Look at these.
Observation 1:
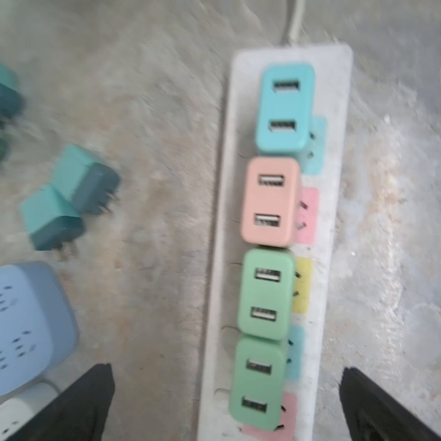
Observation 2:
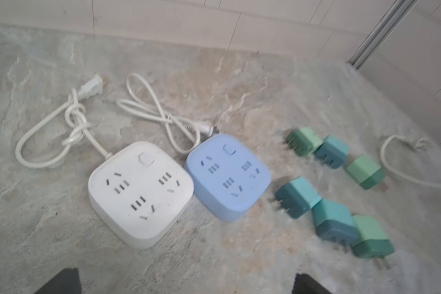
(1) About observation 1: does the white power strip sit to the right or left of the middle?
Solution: right
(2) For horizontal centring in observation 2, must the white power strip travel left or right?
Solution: right
